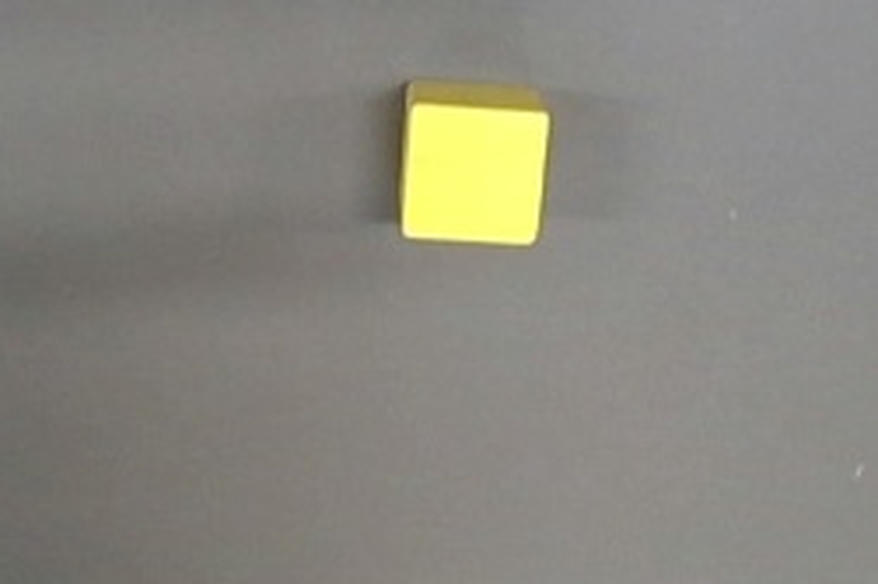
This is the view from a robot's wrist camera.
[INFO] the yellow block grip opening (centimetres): 5
